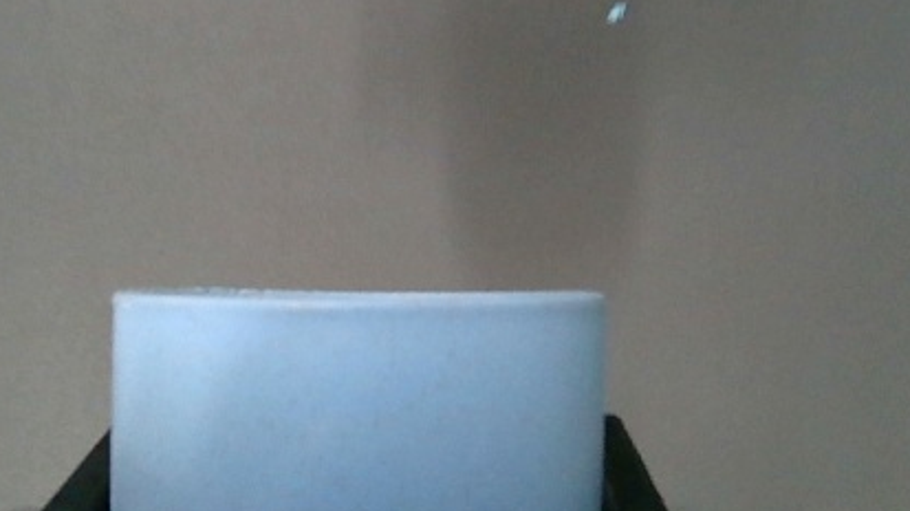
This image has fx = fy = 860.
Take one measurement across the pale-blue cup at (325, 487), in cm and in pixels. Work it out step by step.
Real span ≈ 6.5 cm
Edges: (113, 486), (600, 489)
Apparent span = sqrt((600 - 113)^2 + (489 - 486)^2) = 487 px
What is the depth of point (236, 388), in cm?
10.0
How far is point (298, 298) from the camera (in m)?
0.101
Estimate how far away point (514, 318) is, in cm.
10.7
